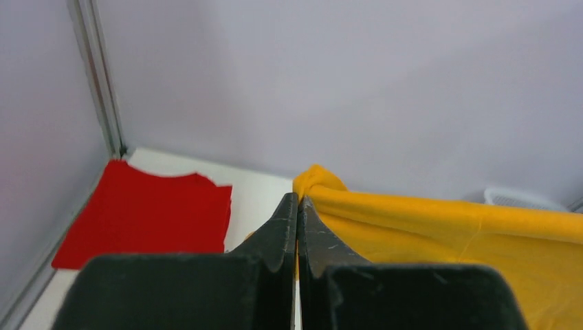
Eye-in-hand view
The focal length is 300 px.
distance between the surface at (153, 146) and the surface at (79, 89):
21.3 centimeters
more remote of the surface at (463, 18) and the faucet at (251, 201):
not in the image
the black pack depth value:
no black pack in view
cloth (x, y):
(441, 227)
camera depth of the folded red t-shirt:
55.4 centimeters
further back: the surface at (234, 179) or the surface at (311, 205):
the surface at (234, 179)
